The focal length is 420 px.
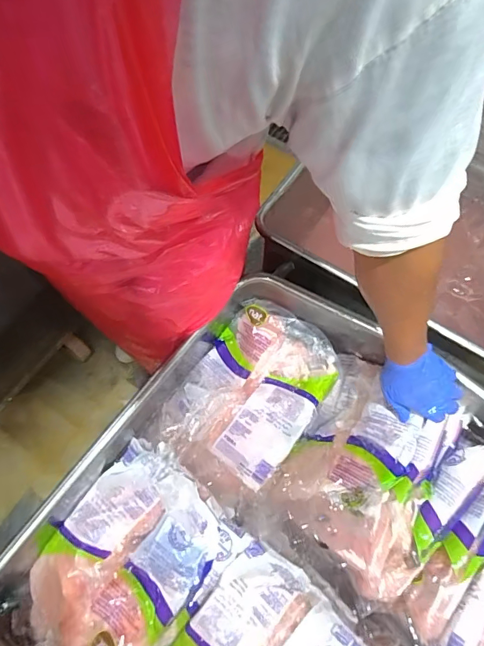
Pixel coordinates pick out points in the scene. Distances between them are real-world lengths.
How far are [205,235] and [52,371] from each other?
3.432 ft

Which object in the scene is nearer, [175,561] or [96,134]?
[96,134]

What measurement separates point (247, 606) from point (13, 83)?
2.159 ft

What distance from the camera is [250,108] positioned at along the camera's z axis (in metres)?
0.225

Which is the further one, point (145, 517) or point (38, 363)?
point (38, 363)

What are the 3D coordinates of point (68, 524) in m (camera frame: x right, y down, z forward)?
(-0.264, 0.307, 0.646)

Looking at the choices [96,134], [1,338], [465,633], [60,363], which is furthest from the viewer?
[60,363]

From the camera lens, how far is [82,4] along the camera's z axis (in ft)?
0.503

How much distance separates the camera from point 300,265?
0.817m

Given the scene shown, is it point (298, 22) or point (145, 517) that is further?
point (145, 517)

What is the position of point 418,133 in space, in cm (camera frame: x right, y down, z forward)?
(9.6, -10.4, 23.2)

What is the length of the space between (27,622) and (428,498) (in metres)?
0.615

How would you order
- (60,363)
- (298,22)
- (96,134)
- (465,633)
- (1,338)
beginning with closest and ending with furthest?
(298,22)
(96,134)
(465,633)
(1,338)
(60,363)

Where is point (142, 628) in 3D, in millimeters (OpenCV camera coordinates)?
(-138, 422, 586)

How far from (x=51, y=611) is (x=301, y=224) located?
3.902 feet

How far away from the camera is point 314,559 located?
0.649 meters

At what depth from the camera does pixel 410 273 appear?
396 mm

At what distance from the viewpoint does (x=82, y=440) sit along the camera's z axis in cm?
129.8

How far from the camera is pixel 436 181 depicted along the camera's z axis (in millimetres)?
287

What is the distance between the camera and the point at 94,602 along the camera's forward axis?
602mm

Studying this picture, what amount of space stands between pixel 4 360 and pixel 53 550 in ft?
1.737

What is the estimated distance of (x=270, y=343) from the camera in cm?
74.7

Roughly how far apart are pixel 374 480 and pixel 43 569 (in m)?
0.514
